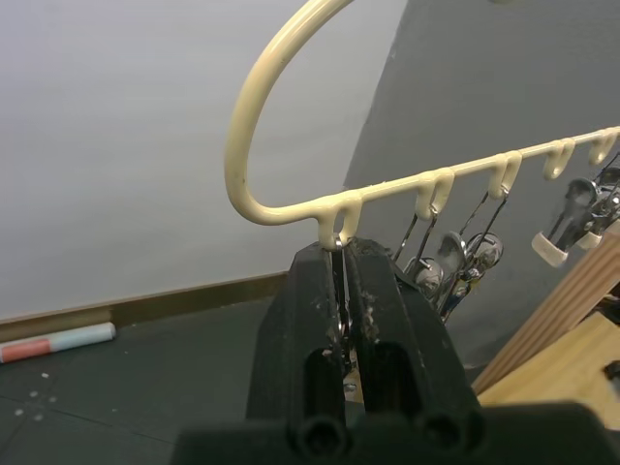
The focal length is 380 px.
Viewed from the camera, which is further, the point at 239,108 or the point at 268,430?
the point at 239,108

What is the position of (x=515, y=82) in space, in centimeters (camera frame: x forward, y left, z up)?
(70.5, -37.0, 27.3)

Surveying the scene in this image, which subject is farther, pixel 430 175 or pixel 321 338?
pixel 430 175

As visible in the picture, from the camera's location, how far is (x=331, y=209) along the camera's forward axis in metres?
0.092

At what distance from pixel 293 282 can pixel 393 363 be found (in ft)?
0.085

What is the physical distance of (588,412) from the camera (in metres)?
0.052

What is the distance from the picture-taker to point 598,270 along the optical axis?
22.84 inches

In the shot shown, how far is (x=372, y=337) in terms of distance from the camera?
0.212 feet

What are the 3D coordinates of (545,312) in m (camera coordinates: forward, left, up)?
(0.611, -0.369, -0.133)

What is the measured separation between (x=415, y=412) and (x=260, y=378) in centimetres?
2.6

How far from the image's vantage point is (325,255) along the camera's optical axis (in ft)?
0.291

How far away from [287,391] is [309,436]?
13 mm

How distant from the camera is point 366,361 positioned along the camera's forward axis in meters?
0.066

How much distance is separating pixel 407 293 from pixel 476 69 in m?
0.818

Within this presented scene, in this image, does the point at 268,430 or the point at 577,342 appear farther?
the point at 577,342

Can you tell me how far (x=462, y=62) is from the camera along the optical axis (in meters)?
0.776

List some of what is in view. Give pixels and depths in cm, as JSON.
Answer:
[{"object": "end clip", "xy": [338, 254], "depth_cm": 9.1}]

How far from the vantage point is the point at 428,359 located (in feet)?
0.209
